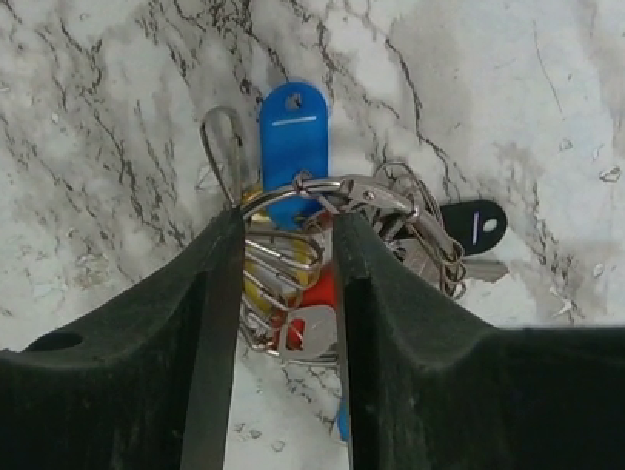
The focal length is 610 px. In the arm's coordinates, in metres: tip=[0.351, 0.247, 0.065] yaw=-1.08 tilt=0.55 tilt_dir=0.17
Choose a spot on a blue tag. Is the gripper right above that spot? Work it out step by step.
Blue tag: pixel (293, 124)
Going straight down, the gripper lands at: (265, 158)
Gap right in the picture ≈ 0.009 m
Gap up in the picture ≈ 0.010 m
Picture right, in the arm's axes = (cos(yaw), sin(yaw)) = (cos(-1.08), sin(-1.08)) = (0.471, -0.882)
Picture up, in the arm's axes = (-sin(yaw), cos(yaw)) = (0.882, 0.471)
Move = gap right × picture right + gap up × picture up = 0.009 × (0.471, -0.882) + 0.010 × (0.882, 0.471) = (0.013, -0.003) m
New position = tip + move = (0.351, 0.247) + (0.013, -0.003) = (0.364, 0.244) m
Distance to move = √(0.013² + (-0.003)²) = 0.013 m
Lined up (within 0.02 m)? 0.013 < 0.02, so yes
